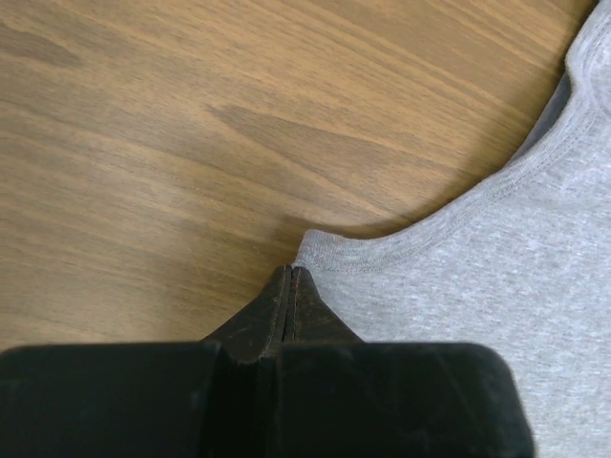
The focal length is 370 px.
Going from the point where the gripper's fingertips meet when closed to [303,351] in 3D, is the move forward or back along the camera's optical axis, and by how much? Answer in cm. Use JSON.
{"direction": "back", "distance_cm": 11.6}

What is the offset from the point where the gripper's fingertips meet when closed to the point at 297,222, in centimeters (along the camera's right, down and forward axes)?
(0.1, -2.1, 2.2)

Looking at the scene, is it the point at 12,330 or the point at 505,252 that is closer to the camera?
the point at 12,330

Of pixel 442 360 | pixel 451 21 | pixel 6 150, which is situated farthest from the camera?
pixel 451 21

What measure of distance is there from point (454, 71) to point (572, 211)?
0.319 feet

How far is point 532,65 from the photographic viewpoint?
0.188 m

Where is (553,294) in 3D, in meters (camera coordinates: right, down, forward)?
(0.134, 0.033, 0.202)

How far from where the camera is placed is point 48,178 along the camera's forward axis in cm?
14.6

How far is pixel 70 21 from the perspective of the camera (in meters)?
0.141

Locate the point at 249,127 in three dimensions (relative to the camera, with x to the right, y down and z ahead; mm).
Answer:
(-25, -46, 161)

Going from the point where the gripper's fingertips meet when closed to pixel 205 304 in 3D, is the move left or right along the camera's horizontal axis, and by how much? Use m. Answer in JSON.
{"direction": "left", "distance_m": 0.040}

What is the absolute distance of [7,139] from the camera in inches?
5.58

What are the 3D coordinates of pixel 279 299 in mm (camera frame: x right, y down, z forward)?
(-8, 18, 106)

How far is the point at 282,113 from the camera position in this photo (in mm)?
163

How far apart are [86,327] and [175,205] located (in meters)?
0.064

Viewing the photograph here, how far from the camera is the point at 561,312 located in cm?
20.6

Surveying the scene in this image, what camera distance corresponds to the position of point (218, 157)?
0.524 feet

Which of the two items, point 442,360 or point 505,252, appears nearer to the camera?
point 442,360

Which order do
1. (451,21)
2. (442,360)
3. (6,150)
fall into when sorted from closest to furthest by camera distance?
1. (442,360)
2. (6,150)
3. (451,21)

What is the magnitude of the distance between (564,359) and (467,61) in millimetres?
174

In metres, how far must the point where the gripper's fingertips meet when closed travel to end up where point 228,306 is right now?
0.040

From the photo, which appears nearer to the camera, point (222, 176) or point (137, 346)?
point (137, 346)

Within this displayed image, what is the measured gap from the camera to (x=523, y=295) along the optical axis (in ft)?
0.652

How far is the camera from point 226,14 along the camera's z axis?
0.153m

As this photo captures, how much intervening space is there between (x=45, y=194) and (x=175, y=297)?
0.215ft

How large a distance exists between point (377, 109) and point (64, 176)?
136 mm

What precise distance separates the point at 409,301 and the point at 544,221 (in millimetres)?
84
